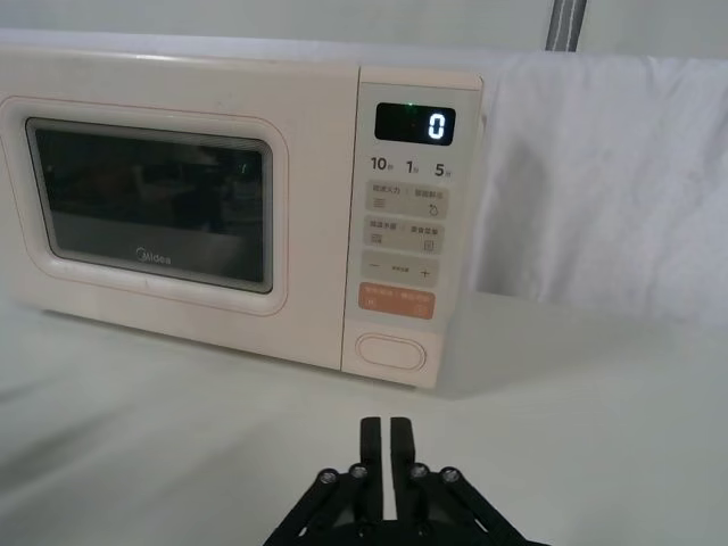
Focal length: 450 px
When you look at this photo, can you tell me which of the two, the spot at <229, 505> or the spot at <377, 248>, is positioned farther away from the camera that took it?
the spot at <377, 248>

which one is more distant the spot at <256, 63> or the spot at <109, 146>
the spot at <109, 146>

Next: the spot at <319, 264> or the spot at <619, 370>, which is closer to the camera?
the spot at <319, 264>

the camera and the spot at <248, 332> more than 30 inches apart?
no

